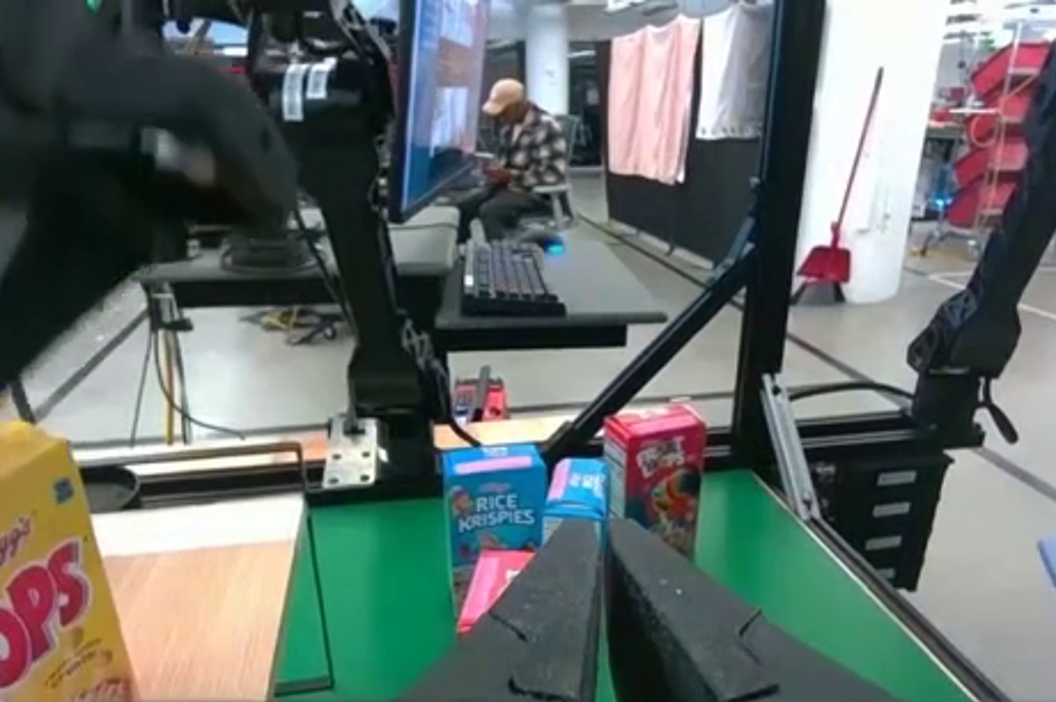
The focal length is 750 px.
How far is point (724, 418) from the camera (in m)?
0.905
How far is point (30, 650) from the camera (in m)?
0.226
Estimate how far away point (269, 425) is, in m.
2.755
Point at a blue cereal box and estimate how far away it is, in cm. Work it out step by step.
Pixel: (579, 478)
Edge pixels: (547, 500), (604, 500)
Span in pixels = 604 - 547 = 57 px
Physical span ~ 3.7 cm
Distance from the camera = focal length * physical span / span in pixels = 750 * 3.7 / 57 = 48.7 cm
